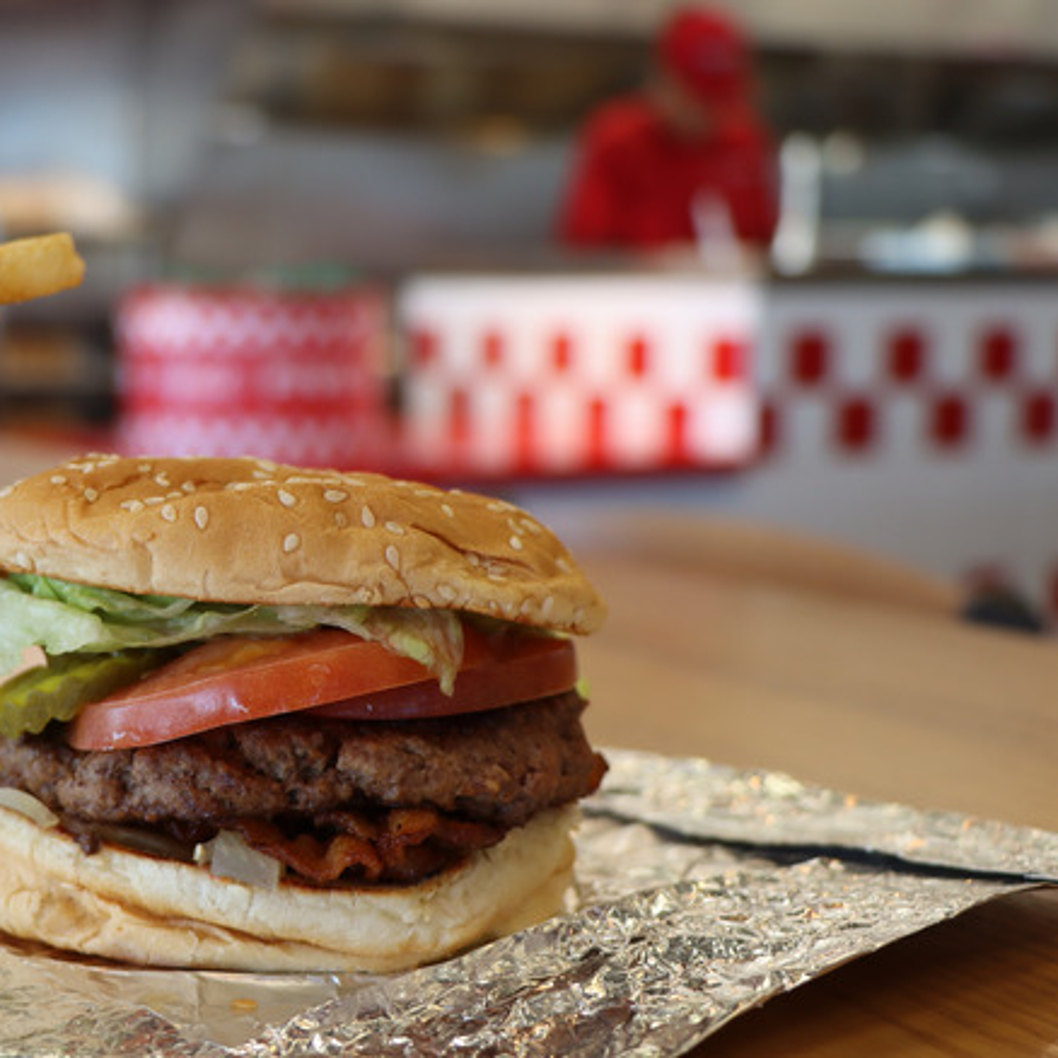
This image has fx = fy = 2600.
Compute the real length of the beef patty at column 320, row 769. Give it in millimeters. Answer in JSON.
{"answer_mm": 107}
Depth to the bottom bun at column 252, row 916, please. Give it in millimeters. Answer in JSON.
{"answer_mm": 451}
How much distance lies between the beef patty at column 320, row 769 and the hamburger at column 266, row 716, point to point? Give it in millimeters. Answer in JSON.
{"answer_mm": 14}
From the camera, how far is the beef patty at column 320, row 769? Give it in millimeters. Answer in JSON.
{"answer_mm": 462}
